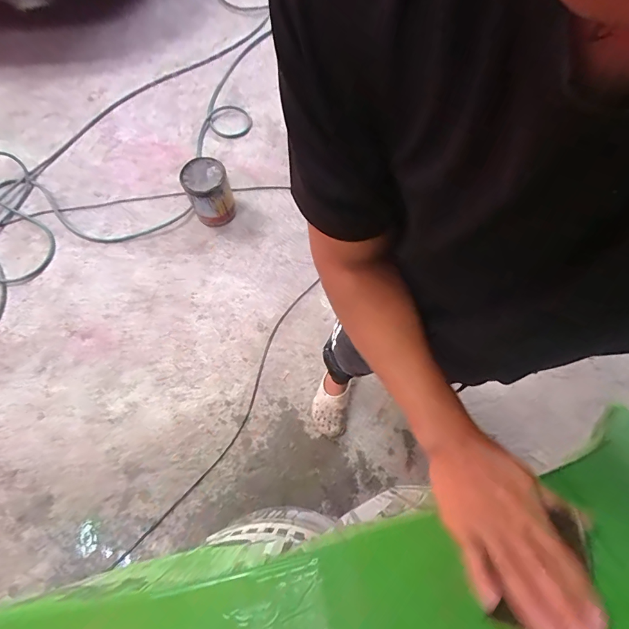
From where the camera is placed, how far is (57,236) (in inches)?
57.08

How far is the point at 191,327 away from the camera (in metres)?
1.331

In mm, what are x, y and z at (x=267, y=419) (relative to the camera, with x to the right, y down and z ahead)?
(-152, 340, 1241)

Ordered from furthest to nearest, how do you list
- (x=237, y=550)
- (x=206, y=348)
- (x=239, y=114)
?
(x=239, y=114) > (x=206, y=348) > (x=237, y=550)

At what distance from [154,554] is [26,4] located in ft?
6.199

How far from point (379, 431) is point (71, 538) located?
0.964 metres

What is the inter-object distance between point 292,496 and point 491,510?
3.068ft

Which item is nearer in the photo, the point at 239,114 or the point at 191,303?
the point at 191,303

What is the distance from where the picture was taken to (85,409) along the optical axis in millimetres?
1250

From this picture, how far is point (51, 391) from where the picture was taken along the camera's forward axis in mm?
1265

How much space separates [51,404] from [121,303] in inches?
15.45

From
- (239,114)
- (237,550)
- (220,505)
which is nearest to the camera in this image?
(237,550)

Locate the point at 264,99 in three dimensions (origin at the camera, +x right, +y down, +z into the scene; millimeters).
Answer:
(-219, -943, 1673)

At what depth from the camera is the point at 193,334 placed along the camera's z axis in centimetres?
132.2

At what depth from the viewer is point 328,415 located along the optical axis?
119.1 centimetres

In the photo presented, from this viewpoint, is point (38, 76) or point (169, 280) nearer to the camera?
point (169, 280)

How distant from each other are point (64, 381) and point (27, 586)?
581 millimetres

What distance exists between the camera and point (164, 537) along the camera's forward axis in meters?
1.113

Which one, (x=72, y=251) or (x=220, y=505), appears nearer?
(x=220, y=505)

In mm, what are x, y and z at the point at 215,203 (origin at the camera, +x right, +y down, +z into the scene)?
(-355, -396, 1363)

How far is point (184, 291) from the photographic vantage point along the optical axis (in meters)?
1.402

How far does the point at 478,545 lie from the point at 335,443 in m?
0.924

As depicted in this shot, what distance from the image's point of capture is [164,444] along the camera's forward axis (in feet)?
3.965
